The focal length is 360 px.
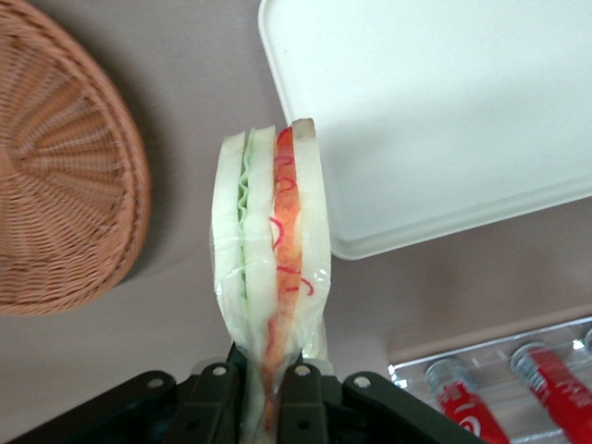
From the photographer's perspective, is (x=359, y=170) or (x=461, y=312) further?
(x=461, y=312)

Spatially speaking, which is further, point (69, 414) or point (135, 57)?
point (135, 57)

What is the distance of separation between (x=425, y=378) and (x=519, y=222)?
22.2 cm

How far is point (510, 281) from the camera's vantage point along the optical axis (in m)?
0.412

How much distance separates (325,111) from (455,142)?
131 mm

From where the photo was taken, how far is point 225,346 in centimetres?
44.2

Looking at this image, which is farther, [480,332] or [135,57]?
[480,332]

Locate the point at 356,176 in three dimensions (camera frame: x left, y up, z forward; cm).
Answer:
(-5.8, 5.0, 35.8)

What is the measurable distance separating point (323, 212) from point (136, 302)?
13.55 inches

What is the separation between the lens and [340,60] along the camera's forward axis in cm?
31.6

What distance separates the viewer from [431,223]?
0.379 m

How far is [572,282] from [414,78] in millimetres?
305

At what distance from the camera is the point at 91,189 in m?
0.345

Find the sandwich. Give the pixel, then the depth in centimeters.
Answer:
(271,277), 13.6 centimeters

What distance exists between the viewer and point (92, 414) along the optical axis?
0.311 feet

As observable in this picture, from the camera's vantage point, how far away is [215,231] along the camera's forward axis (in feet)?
0.493

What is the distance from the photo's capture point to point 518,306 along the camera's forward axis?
0.426 meters

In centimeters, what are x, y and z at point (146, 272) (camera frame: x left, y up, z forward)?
(16.9, -5.1, 39.8)
